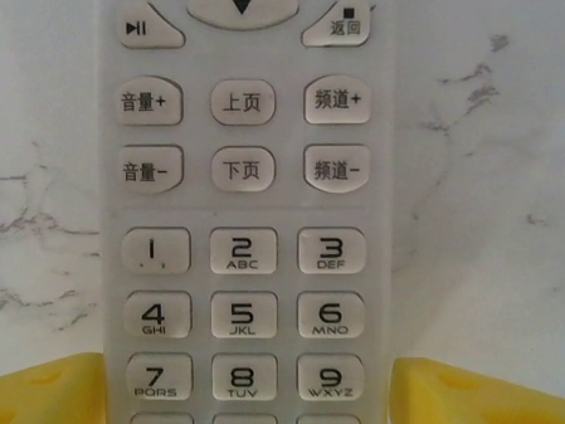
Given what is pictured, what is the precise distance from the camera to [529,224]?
4.08 inches

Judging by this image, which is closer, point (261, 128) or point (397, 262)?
point (261, 128)

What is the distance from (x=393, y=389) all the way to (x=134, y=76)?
0.072 metres

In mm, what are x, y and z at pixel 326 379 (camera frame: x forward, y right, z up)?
(85, 7, -28)

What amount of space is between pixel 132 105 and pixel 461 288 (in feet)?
0.244

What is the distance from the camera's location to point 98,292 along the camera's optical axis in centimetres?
10.2

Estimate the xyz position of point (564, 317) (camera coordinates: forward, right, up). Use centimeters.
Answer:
(10.7, 5.8, -2.2)

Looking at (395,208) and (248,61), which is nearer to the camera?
(248,61)

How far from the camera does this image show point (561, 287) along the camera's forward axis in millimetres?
106

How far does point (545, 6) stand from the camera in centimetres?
9.7

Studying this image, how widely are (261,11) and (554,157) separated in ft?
0.217

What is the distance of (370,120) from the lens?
79 mm

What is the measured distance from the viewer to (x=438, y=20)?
9.6 cm

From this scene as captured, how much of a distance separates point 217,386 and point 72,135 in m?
0.056

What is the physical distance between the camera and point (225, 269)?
8.1 centimetres

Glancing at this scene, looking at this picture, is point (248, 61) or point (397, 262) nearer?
point (248, 61)

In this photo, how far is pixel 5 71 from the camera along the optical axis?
0.307 feet

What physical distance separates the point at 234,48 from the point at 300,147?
19mm

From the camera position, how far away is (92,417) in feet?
0.277

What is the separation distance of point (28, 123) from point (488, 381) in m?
0.096

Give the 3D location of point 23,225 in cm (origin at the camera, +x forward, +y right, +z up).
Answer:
(9.9, -5.4, -0.3)
